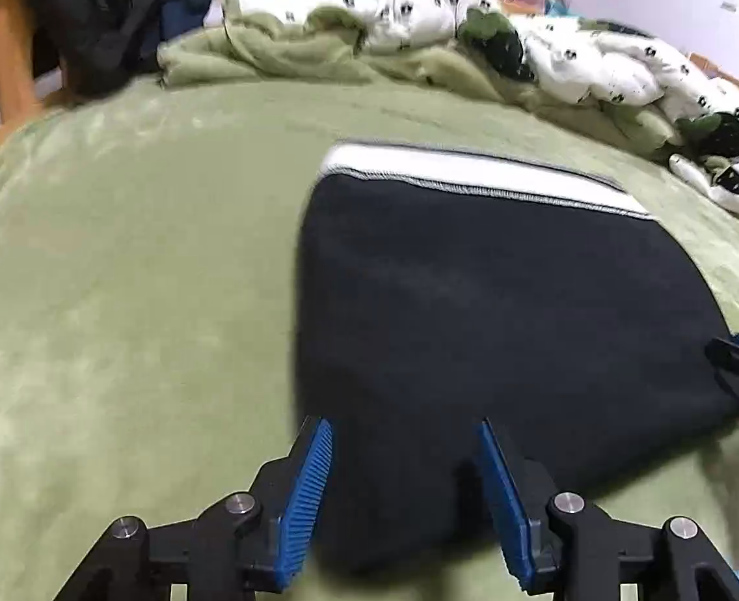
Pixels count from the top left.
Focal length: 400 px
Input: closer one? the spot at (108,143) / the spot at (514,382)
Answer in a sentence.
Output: Between the spot at (514,382) and the spot at (108,143), the nearer to the camera turns out to be the spot at (514,382).
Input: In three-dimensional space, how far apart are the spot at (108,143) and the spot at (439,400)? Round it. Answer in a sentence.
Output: Measured point to point, the spot at (108,143) and the spot at (439,400) are 54 centimeters apart.
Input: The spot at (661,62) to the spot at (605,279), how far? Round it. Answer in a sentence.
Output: The direct distance between the spot at (661,62) and the spot at (605,279) works out to 74 centimeters.
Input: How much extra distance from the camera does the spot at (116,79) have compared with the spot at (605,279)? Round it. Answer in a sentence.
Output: The additional distance from the camera to the spot at (116,79), beyond the spot at (605,279), is 40 centimeters.
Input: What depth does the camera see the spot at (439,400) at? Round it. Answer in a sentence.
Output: Seen from the camera, the spot at (439,400) lies at a depth of 15 centimeters.
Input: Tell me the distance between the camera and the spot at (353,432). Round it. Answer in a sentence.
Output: Relative to the camera, the spot at (353,432) sits at a depth of 15 centimeters.
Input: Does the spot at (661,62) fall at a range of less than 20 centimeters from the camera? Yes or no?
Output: No
